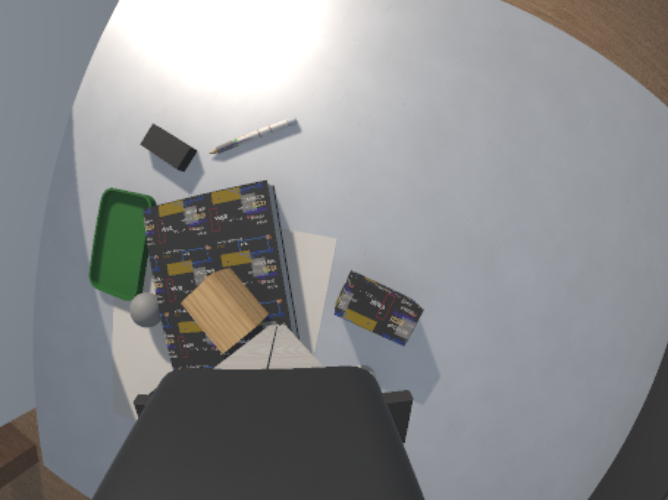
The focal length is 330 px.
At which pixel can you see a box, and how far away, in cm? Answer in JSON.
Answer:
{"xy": [378, 308], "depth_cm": 30.2}

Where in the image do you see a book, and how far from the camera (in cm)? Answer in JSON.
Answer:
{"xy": [210, 247], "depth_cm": 32.7}

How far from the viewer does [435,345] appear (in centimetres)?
36.2

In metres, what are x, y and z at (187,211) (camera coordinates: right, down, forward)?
(-0.154, -0.041, 0.326)

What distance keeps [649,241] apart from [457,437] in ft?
1.34

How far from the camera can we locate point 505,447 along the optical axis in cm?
36.5

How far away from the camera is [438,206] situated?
355 millimetres

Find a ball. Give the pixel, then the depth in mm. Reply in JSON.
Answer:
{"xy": [144, 310], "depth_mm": 328}

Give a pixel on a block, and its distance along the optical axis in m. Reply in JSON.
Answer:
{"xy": [225, 308], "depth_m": 0.280}

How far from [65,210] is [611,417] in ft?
2.97

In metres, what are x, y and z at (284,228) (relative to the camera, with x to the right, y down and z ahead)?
(-0.055, -0.024, 0.361)

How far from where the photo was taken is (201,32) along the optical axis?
35.3 centimetres

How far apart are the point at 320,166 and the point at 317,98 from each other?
81 millimetres

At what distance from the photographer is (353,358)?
1.196 feet

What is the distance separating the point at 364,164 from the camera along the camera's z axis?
356mm

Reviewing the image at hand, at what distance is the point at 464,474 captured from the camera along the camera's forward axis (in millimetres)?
368

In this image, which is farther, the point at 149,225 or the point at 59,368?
the point at 59,368

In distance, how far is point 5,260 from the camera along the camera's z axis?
0.42 m

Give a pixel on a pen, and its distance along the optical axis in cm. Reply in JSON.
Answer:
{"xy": [254, 135], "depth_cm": 34.9}

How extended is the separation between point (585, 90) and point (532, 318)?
328mm

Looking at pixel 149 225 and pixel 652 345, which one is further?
pixel 652 345

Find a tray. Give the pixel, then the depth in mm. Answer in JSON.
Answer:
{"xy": [121, 244], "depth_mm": 363}
